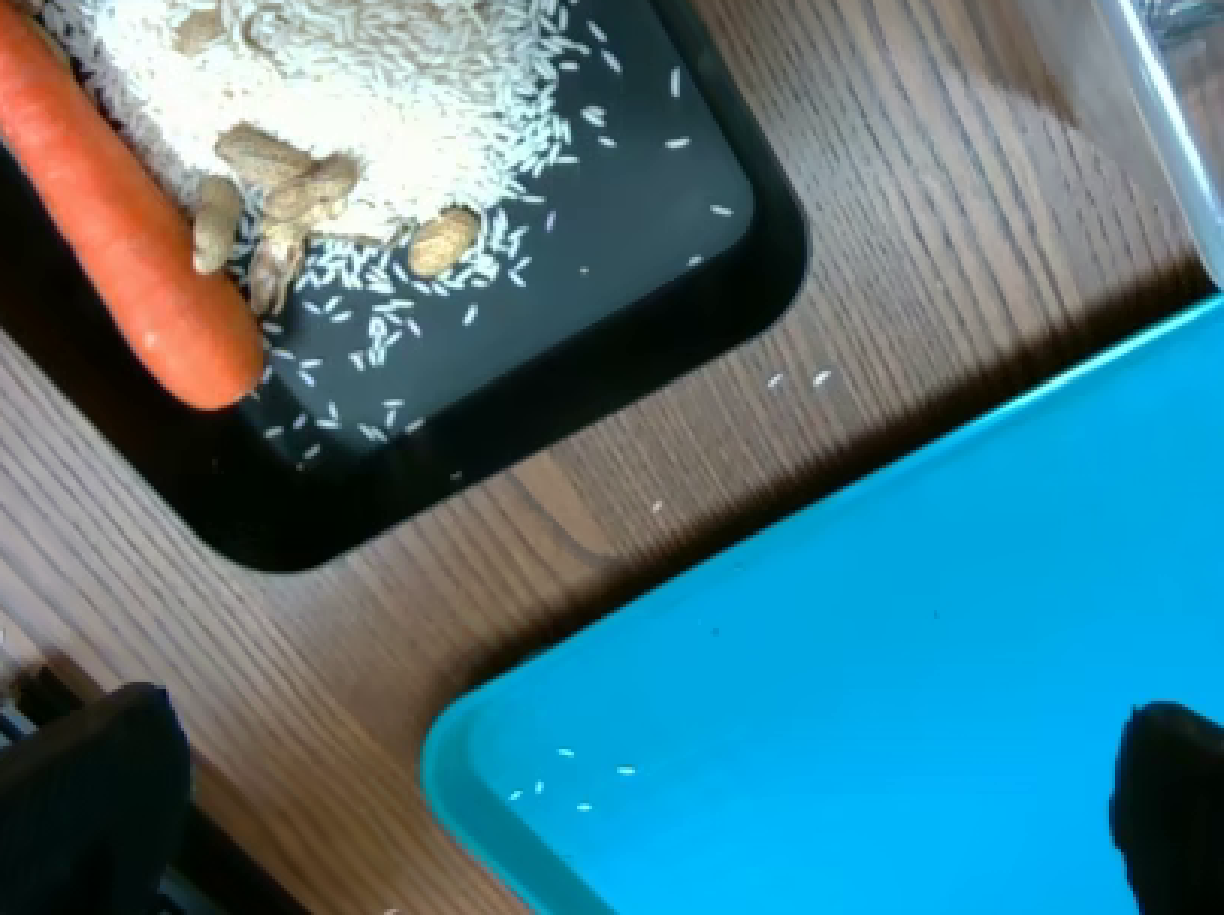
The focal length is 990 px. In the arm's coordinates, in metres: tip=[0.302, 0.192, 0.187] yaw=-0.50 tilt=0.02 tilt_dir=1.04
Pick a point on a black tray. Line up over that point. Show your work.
Black tray: pixel (660, 279)
Where the gripper would land: (651, 214)
Gap right in the picture: about 0.002 m
Gap up in the picture: about -0.019 m
Picture right, in the arm's axes = (cos(yaw), sin(yaw)) = (cos(-0.50), sin(-0.50)) = (0.878, -0.479)
Picture up, in the arm's axes = (-sin(yaw), cos(yaw)) = (0.479, 0.878)
Move = gap right * picture right + gap up * picture up = 0.002 * (0.878, -0.479) + (-0.019) * (0.479, 0.878) = (-0.007, -0.018) m
Goal = tip + move = (0.302, 0.192) + (-0.007, -0.018) = (0.295, 0.174) m
Length of the move = sqrt((-0.007)^2 + (-0.018)^2) = 0.019 m
Lined up already (within 0.02 m)? 0.019 < 0.02, so yes
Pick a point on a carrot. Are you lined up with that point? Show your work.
Carrot: pixel (182, 318)
Where the gripper would land: (651, 214)
Gap right in the picture: about -0.122 m
Gap up in the picture: about -0.022 m
Picture right, in the arm's axes = (cos(yaw), sin(yaw)) = (cos(-0.50), sin(-0.50)) = (0.878, -0.479)
Picture up, in the arm's axes = (-sin(yaw), cos(yaw)) = (0.479, 0.878)
Move = gap right * picture right + gap up * picture up = -0.122 * (0.878, -0.479) + (-0.022) * (0.479, 0.878) = (-0.118, 0.039) m
Goal = tip + move = (0.302, 0.192) + (-0.118, 0.039) = (0.184, 0.231) m
Length of the move = sqrt((-0.118)^2 + 0.039^2) = 0.124 m
Lined up (within 0.02 m)? 0.124 >= 0.02, so no
